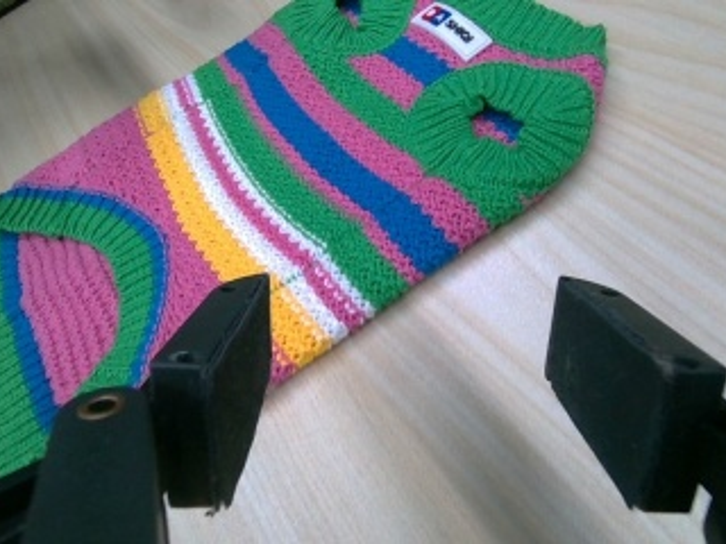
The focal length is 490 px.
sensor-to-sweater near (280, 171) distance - 19.4 centimeters
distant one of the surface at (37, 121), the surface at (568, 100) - The surface at (37, 121)
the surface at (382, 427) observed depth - 14.8 centimeters
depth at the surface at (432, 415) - 14.6 centimeters
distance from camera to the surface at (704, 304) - 14.2 centimeters
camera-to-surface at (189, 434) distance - 6.7 centimeters
